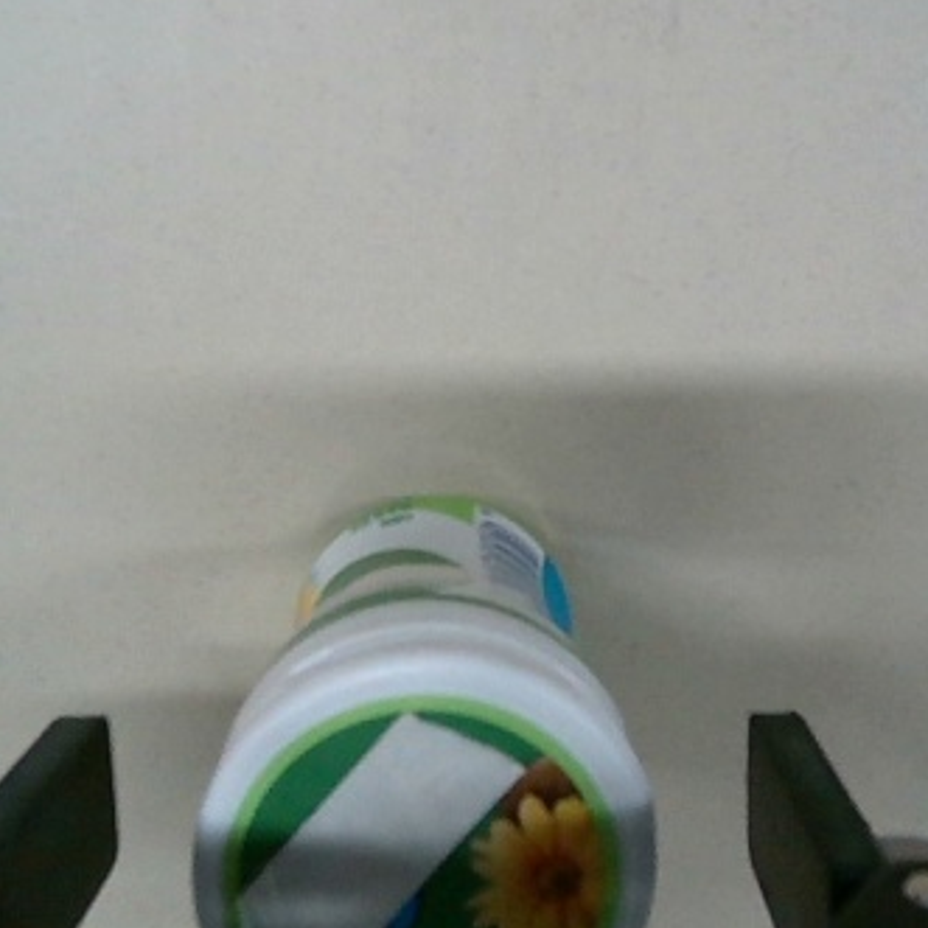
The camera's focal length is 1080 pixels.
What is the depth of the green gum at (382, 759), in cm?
12.7
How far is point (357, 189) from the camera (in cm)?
19.7
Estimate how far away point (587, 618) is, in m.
0.209
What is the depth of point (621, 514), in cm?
20.7
